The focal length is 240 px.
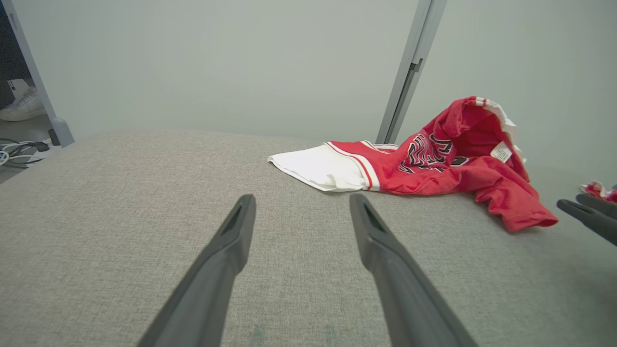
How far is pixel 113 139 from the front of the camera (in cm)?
36.9

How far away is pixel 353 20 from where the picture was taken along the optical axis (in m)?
0.562

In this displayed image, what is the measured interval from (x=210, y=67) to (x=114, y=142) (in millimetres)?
354

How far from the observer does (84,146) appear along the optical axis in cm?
34.1

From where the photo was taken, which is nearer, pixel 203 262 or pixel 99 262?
pixel 203 262

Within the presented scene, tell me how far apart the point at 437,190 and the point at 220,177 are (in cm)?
27.0

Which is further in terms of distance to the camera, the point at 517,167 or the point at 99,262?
the point at 517,167

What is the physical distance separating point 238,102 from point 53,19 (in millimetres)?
475

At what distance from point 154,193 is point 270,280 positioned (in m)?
0.165

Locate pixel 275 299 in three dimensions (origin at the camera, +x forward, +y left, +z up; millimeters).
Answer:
(173, 24, -84)

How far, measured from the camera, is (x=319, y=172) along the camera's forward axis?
0.311 m

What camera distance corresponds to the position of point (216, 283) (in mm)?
67

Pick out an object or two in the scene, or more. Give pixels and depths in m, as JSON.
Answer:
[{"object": "garment", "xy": [423, 164], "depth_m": 0.346}]

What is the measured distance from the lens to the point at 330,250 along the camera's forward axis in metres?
0.212

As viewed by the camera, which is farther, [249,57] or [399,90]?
[399,90]

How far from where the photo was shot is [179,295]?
6.1 cm

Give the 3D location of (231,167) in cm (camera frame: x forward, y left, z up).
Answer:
(30.9, 9.9, 2.3)

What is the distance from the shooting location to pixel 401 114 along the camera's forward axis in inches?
28.14
